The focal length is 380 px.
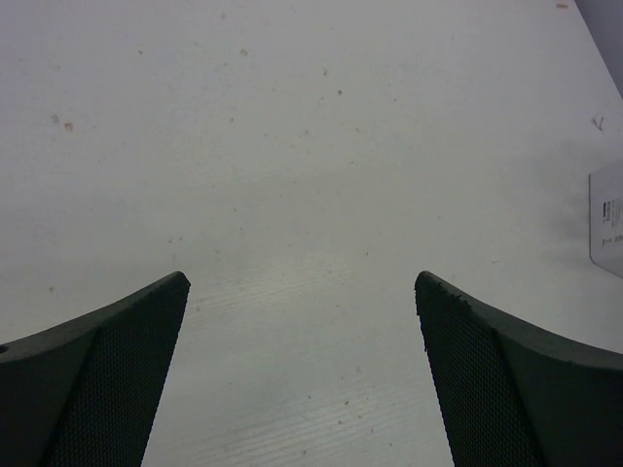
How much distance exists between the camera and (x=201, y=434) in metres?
0.271

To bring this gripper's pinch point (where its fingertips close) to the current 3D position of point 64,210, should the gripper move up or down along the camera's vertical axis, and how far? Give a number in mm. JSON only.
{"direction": "up", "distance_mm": 44}

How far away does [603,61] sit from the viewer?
2.095ft

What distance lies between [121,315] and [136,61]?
319 mm

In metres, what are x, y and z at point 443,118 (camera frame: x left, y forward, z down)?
(-0.153, 0.459, -0.144)

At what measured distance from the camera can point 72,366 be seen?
0.081 m

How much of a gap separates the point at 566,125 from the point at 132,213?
1.910 ft

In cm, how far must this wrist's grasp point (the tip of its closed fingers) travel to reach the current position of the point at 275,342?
17.5

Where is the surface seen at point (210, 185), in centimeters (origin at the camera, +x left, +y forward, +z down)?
(9.3, 33.0, -4.5)

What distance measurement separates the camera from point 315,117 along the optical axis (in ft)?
1.287

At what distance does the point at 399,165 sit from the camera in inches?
16.20

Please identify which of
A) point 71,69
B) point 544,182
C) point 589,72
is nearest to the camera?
point 71,69

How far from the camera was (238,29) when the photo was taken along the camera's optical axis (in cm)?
39.1

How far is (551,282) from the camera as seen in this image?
0.439m

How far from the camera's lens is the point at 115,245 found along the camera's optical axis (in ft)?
0.947

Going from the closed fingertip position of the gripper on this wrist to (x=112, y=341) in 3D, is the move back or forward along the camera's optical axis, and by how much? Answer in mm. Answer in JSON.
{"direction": "back", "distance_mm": 51}

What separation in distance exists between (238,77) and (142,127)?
4.29 inches

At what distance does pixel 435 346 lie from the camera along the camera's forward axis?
127mm

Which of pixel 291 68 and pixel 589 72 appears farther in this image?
pixel 589 72

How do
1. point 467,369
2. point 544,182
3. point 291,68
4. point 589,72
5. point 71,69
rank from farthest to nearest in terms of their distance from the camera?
point 589,72 → point 544,182 → point 291,68 → point 71,69 → point 467,369

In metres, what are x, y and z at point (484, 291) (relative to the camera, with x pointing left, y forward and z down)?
(-0.176, 0.400, 0.058)

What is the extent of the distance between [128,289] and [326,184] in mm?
197

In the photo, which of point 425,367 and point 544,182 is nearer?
point 425,367

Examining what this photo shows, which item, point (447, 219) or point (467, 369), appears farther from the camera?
point (447, 219)

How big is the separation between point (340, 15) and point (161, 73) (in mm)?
230

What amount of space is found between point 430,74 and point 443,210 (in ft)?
0.611

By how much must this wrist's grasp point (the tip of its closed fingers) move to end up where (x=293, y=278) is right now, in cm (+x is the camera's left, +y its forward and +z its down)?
(1.3, 18.3, 1.2)
